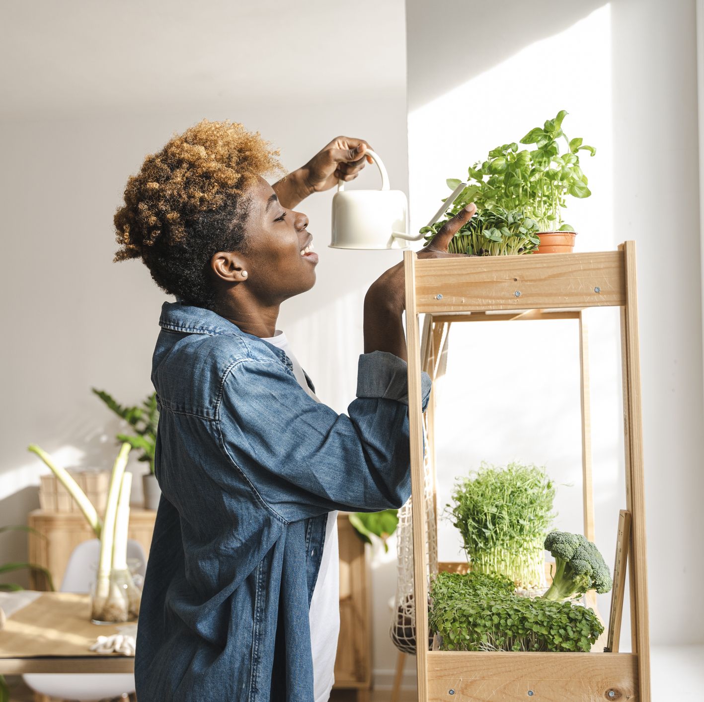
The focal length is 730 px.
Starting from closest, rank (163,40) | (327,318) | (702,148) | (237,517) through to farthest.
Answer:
(237,517) → (702,148) → (163,40) → (327,318)

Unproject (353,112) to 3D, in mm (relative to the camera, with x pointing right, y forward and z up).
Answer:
(10, 3775, 1235)

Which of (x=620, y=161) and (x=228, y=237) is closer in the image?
(x=228, y=237)

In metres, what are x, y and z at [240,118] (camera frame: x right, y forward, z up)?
(-0.59, 3.83, 1.22)

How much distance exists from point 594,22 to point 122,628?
6.44 ft

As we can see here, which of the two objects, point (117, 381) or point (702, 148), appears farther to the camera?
point (117, 381)

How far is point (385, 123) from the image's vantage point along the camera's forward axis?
376 centimetres

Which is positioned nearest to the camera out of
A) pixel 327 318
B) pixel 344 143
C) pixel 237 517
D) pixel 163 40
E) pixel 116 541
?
pixel 237 517

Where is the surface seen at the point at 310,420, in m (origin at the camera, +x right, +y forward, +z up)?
(-0.05, 0.86, -0.08)

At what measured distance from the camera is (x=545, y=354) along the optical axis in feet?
5.31

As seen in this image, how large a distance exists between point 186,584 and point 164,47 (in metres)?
2.55

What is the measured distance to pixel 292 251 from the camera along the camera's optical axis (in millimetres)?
1014

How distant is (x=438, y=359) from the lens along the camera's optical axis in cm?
129

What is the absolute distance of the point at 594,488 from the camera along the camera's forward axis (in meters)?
1.58

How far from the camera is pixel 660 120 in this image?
154 cm

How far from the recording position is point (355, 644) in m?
3.42

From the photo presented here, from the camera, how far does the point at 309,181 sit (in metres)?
1.31

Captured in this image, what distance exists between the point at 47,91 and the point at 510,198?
10.4 ft

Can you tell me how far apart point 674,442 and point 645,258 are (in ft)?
1.31

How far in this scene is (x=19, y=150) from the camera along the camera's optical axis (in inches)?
156

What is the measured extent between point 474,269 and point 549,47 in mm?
923

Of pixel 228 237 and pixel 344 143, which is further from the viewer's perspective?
pixel 344 143

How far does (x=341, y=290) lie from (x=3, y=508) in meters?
2.16
